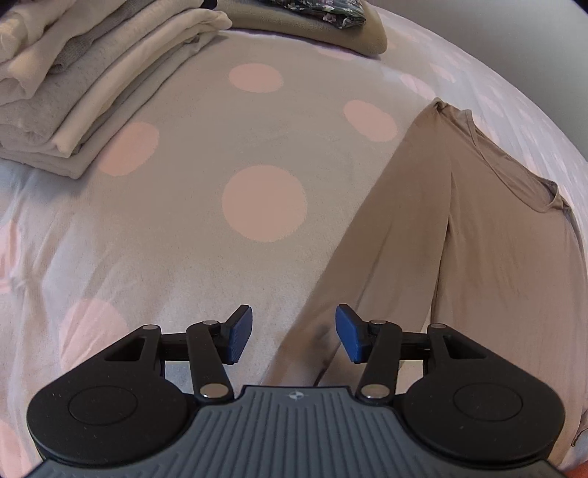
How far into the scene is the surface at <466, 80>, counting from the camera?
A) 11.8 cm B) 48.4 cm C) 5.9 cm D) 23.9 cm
B) 48.4 cm
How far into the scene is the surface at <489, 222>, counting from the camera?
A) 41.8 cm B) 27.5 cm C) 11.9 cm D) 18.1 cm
B) 27.5 cm
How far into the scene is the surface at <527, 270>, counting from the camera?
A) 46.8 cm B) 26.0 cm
B) 26.0 cm
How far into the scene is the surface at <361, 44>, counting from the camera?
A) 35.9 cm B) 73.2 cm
A) 35.9 cm
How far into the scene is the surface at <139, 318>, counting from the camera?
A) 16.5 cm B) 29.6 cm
A) 16.5 cm
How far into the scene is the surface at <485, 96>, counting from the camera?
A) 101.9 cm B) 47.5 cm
B) 47.5 cm
